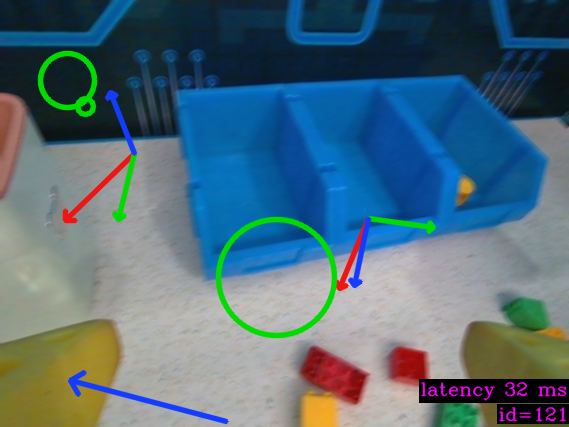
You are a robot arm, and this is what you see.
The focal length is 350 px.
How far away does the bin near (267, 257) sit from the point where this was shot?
Close to 37 centimeters.

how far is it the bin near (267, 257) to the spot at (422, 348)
That's roughly 21 centimeters.

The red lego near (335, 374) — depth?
Around 35 centimeters.

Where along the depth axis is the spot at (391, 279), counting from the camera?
Its depth is about 44 centimeters.

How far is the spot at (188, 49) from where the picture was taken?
About 48 centimeters.

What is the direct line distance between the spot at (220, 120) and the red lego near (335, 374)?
It's about 36 centimeters.

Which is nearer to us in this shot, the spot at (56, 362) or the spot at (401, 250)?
The spot at (56, 362) sits closer.

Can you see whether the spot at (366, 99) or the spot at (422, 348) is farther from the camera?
Probably the spot at (366, 99).

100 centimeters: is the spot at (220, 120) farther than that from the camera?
no

